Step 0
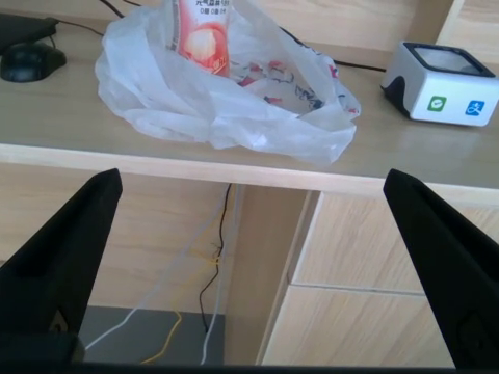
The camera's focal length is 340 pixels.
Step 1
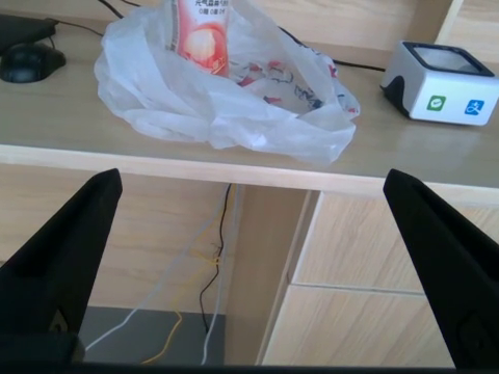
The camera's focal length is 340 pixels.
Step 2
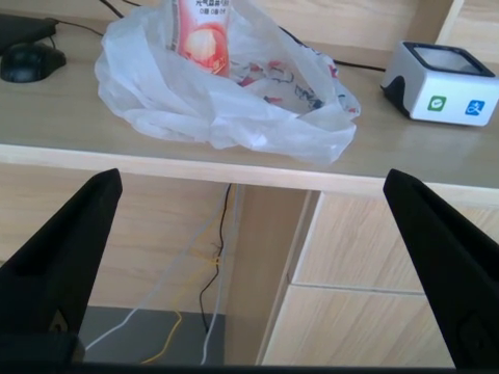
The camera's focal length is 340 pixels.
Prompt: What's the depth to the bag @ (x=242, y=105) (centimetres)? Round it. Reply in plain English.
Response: The z-distance from the camera to the bag @ (x=242, y=105) is 24 centimetres.

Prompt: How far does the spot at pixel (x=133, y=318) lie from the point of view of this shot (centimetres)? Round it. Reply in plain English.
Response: The distance from the camera to the spot at pixel (x=133, y=318) is 113 centimetres.

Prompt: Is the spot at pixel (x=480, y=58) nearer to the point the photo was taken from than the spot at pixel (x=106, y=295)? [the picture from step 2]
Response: Yep.

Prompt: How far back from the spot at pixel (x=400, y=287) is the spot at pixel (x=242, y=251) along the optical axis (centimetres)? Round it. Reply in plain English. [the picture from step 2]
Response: The depth of the spot at pixel (x=242, y=251) minus the depth of the spot at pixel (x=400, y=287) comes out to 38 centimetres.

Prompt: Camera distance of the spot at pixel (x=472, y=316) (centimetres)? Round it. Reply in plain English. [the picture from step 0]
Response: The spot at pixel (x=472, y=316) lies at roughly 8 centimetres from the camera.

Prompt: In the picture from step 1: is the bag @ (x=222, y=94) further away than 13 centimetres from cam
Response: Yep.

